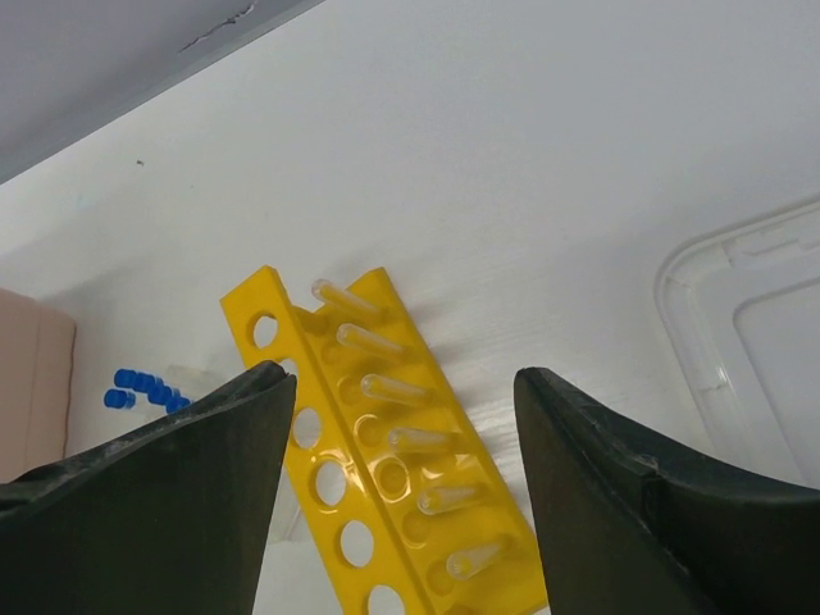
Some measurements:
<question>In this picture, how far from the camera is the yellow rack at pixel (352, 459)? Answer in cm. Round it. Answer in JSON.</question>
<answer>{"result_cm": 27}</answer>
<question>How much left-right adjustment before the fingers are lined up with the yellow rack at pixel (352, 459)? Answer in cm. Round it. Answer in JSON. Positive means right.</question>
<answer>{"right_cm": -3}</answer>
